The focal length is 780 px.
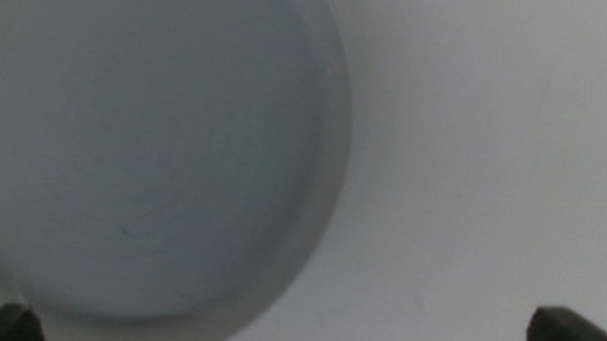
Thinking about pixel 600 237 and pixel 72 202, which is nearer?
pixel 600 237

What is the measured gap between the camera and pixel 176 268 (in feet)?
0.95

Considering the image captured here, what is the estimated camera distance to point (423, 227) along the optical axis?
280mm

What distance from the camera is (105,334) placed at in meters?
0.29

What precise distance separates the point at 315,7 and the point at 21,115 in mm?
123

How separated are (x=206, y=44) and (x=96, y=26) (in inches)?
1.81

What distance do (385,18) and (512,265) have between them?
9.7cm

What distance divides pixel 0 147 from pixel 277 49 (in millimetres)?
117

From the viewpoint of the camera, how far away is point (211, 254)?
289 millimetres

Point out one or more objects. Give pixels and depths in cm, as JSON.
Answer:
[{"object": "grey bowl", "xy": [120, 124], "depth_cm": 29.8}]

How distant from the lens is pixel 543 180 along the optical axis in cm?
27.6

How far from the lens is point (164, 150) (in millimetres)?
295

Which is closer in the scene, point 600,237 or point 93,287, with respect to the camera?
point 600,237

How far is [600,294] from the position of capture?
270 millimetres

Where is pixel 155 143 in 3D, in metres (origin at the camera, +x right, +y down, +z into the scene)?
(-0.056, -0.010, 0.295)

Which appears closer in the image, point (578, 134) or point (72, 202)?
point (578, 134)

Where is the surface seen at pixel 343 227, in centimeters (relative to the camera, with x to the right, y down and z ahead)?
(1.4, 2.0, 28.3)

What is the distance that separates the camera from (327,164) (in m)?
0.29
